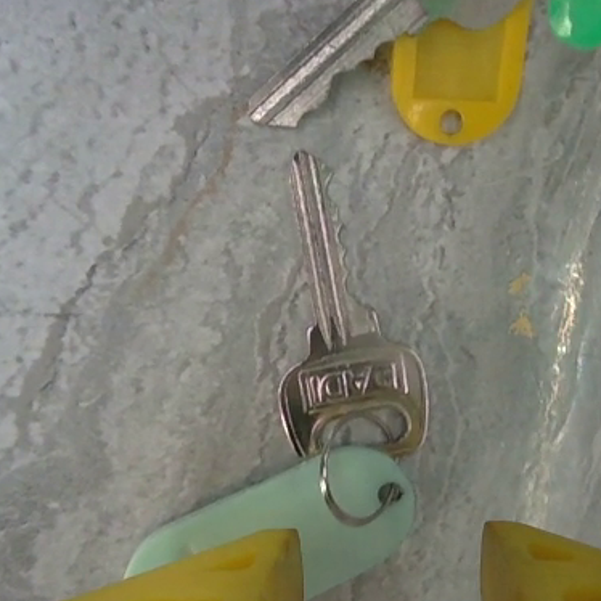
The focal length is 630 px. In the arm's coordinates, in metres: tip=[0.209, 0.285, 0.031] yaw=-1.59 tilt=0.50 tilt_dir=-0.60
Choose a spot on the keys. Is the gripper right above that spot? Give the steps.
Keys: pixel (347, 365)
Where the gripper would land: (373, 528)
Offset right in the picture ≈ -0.003 m
Offset up in the picture ≈ 0.027 m
Picture right, in the arm's axes = (cos(yaw), sin(yaw)) = (cos(-1.59), sin(-1.59)) = (-0.019, -1.000)
Picture up, in the arm's axes = (-sin(yaw), cos(yaw)) = (1.000, -0.019)
Move = offset right × picture right + offset up × picture up = -0.003 × (-0.019, -1.000) + 0.027 × (1.000, -0.019) = (0.027, 0.002) m
Goal = tip + move = (0.209, 0.285) + (0.027, 0.002) = (0.236, 0.287) m
Length of the move = √(0.027² + 0.002²) = 0.027 m
Lined up (within 0.02 m)? 0.027 ≥ 0.02, so no
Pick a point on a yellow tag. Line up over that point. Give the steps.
Yellow tag: pixel (457, 76)
Where the gripper would land: (373, 528)
Offset right in the picture ≈ 0.016 m
Offset up in the picture ≈ 0.074 m
Picture right, in the arm's axes = (cos(yaw), sin(yaw)) = (cos(-1.59), sin(-1.59)) = (-0.019, -1.000)
Picture up, in the arm's axes = (-sin(yaw), cos(yaw)) = (1.000, -0.019)
Move = offset right × picture right + offset up × picture up = 0.016 × (-0.019, -1.000) + 0.074 × (1.000, -0.019) = (0.074, -0.017) m
Goal = tip + move = (0.209, 0.285) + (0.074, -0.017) = (0.283, 0.268) m
Length of the move = √(0.074² + (-0.017)²) = 0.076 m
Lined up to begin with (within 0.02 m)? 0.076 ≥ 0.02, so no
